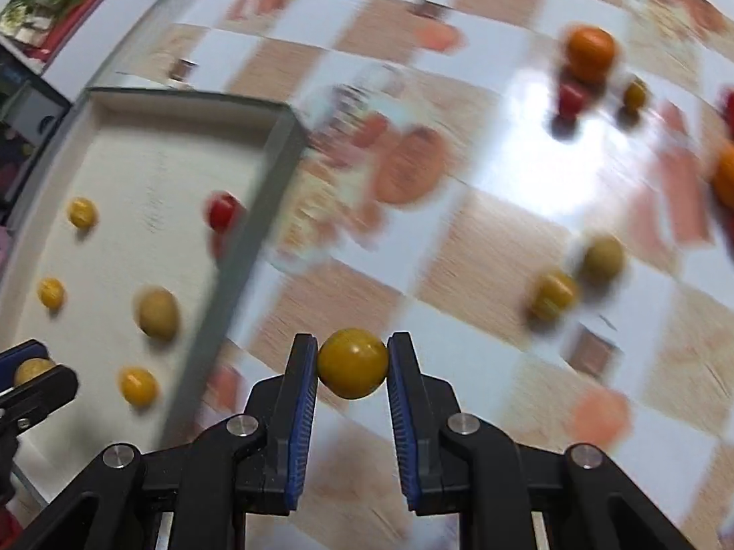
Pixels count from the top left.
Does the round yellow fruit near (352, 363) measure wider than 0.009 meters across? Yes
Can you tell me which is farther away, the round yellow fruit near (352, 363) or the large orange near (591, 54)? large orange
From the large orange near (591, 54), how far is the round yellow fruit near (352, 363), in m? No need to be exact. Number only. 0.21
